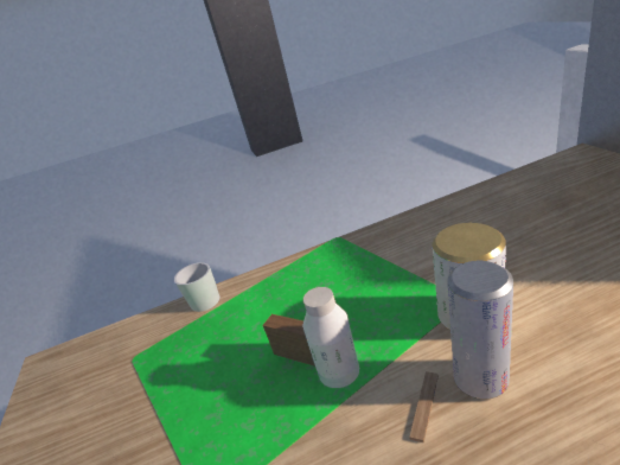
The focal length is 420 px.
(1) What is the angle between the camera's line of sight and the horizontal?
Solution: 30 degrees.
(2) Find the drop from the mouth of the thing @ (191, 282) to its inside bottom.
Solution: 1.9 in.
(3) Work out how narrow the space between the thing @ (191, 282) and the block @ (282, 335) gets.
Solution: 5.8 in.
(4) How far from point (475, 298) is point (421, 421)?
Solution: 5.5 in.
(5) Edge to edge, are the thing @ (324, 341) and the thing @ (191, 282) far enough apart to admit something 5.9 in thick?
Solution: Yes.
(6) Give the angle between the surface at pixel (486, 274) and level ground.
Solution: 0 degrees.
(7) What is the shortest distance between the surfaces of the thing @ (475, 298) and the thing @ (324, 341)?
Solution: 4.0 in.
